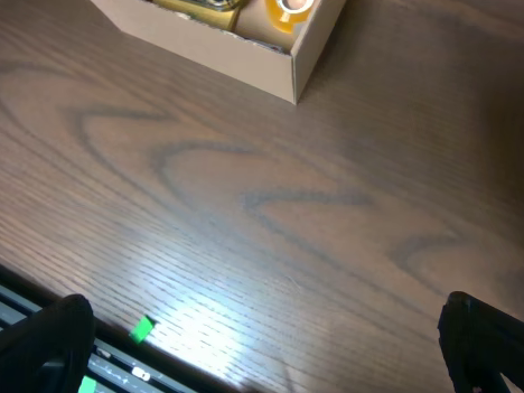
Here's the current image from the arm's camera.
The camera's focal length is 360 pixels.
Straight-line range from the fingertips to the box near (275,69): 21.4 centimeters.
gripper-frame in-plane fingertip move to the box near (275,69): 1.0 centimeters right and 4.0 centimeters up.
